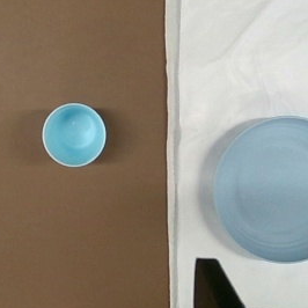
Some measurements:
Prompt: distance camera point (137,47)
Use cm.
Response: That's 61.0 centimetres.

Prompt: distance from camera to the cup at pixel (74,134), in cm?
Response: 58.6 centimetres or so.

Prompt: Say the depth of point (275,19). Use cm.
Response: About 62.6 centimetres.

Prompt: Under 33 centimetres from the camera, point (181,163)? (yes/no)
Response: No

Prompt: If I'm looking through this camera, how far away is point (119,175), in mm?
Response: Approximately 627 millimetres.

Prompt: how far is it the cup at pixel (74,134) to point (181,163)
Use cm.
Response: ~15.3 centimetres

